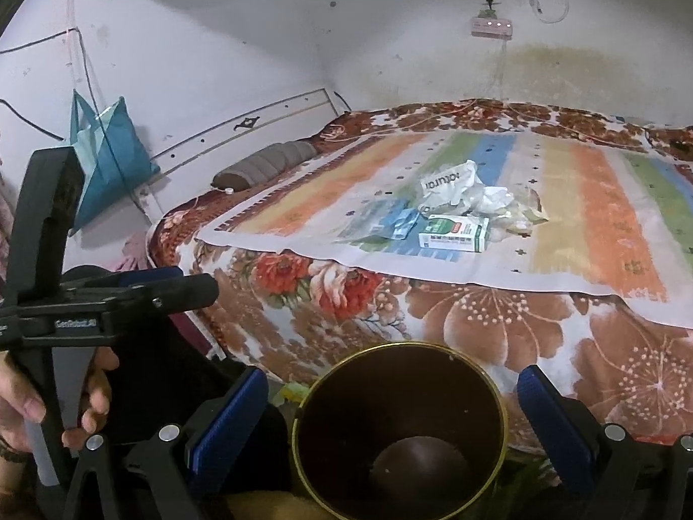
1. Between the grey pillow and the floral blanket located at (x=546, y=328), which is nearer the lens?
The floral blanket.
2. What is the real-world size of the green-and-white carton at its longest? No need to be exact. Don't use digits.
Ten centimetres.
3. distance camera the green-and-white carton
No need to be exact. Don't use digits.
Forty-four centimetres.
